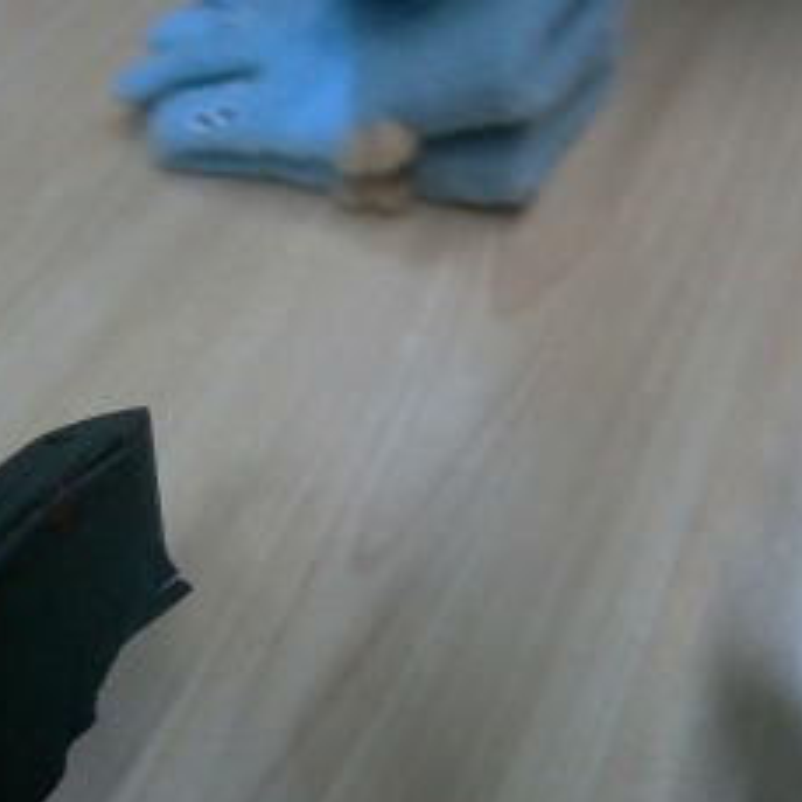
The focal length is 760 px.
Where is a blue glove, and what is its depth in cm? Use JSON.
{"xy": [436, 89], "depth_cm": 16.3}
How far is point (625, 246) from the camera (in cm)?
16.3
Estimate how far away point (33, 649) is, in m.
0.07
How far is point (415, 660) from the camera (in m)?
0.12
